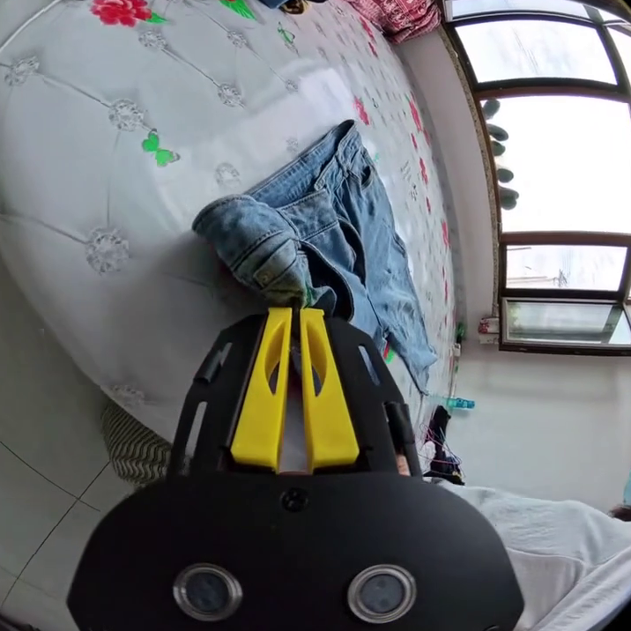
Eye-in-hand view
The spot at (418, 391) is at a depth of 89.3cm.
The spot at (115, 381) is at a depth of 15.1cm.
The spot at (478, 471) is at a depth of 142.3cm.
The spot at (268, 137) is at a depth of 25.7cm.
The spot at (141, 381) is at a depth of 16.6cm.
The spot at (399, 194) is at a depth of 67.7cm.
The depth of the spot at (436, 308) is 115.9cm.
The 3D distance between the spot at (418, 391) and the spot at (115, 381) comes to 95.7cm.
